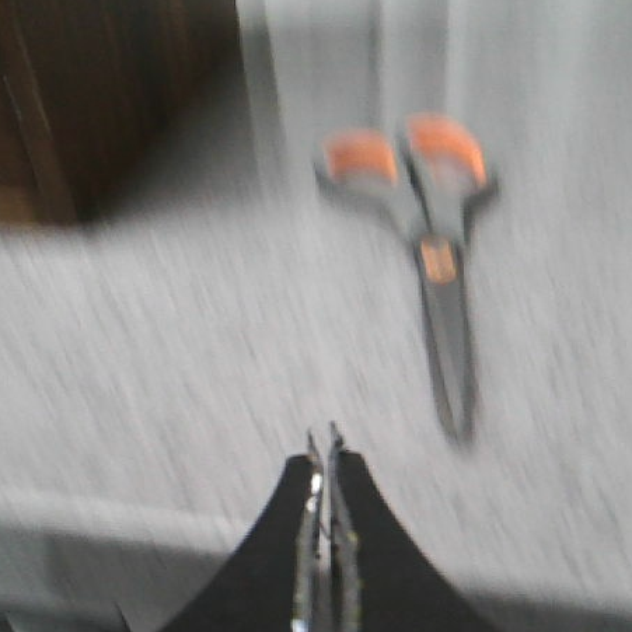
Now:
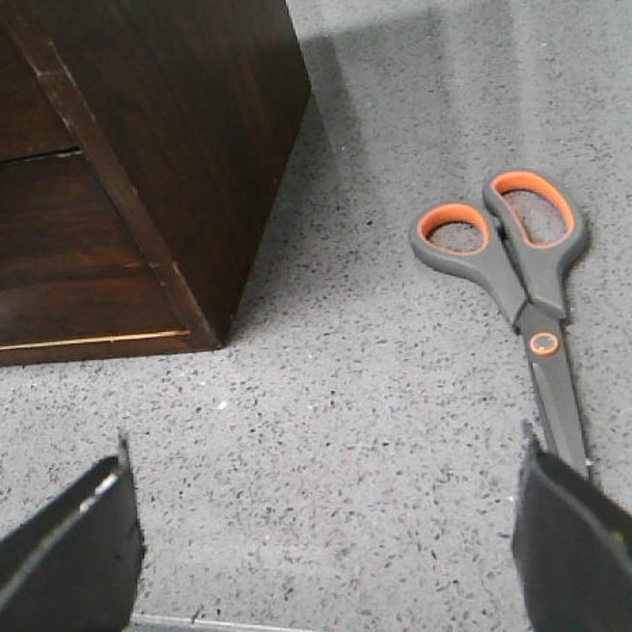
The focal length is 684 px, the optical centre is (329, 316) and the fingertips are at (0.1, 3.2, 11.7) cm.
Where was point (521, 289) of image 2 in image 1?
[424, 221]
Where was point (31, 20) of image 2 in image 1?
out of view
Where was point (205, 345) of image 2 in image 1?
[57, 217]
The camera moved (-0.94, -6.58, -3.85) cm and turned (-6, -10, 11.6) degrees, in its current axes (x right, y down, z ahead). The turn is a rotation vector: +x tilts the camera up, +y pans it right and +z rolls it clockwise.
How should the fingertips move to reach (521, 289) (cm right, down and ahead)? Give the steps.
Match in image 1: (424, 221)
Lens distortion: small
With the camera's turn undone = (424, 221) rotated by (6, 10, -11.6) degrees = (523, 111)
Parallax in y = 111 - 289 = -178 px
Pixels from centre = 111 - 316 = -205 px
Depth = (focal length * move down - pixels from centre * move ahead) / parallax = (684 * (-6.58) - (-205) * (-3.85)) / (-178) = (-4500.72 - 789.25) / (-178) = -5289.97 / (-178) = 29.7 cm
Right of the camera = (x - centre x) * depth / focal length = (521 - 329) * 29.7 / 684 = 8.3 cm
Down from the camera = (y - centre y) * depth / focal length = (289 - 316) * 29.7 / 684 = -1.2 cm
From the fingertips = (right, down, depth) - fingertips = (8.3, -1.2, 29.7) - (0.1, 3.2, 11.7) = (8.2, -4.4, 18.0) cm
Between the fingers? no
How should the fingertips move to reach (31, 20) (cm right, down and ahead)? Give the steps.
Match in image 1: out of view, so can't triangulate
Depth ≈ 22.9 cm
Right of the camera ≈ -9.8 cm
Down from the camera ≈ -9.8 cm
From the fingertips = (right, down, depth) - fingertips = (-9.8, -9.8, 22.9) - (0.1, 3.2, 11.7) = (-9.9, -13.0, 11.2) cm
Between the fingers? no
